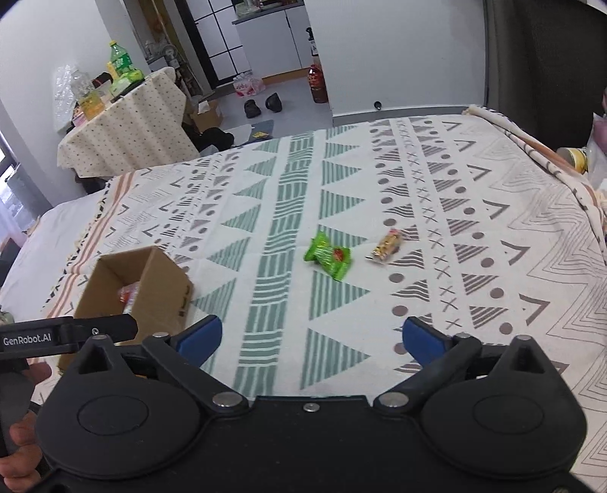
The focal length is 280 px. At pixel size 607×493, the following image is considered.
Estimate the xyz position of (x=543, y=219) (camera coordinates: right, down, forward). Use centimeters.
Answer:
(32.9, -4.3, 29.8)

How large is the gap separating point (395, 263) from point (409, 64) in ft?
4.490

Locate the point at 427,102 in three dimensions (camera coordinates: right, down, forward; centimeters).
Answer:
(66.0, -83.2, 135.1)

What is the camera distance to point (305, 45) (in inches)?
82.52

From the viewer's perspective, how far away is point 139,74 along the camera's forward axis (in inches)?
29.97

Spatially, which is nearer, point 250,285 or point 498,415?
point 498,415

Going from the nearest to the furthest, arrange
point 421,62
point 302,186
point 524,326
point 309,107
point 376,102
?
point 524,326
point 302,186
point 421,62
point 376,102
point 309,107

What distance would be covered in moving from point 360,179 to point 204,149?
1.263 m

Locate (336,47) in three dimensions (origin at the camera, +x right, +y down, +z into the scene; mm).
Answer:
(129, -1036, 1187)

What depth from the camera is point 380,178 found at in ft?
1.493

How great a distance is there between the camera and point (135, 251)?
1.110 feet

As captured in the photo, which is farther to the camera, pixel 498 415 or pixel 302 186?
pixel 302 186

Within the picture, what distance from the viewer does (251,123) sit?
6.164ft

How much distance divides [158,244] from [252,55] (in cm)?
251.9

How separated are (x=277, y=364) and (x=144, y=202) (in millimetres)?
592

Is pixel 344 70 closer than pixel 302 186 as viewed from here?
No

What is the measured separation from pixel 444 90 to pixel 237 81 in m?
1.850

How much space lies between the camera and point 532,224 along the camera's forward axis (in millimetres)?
310

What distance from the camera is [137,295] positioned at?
27.9 centimetres

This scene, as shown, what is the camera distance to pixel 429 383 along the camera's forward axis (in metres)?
0.062

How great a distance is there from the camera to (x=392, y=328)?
0.292 meters

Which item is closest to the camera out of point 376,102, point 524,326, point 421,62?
point 524,326

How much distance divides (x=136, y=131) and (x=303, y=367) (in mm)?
958
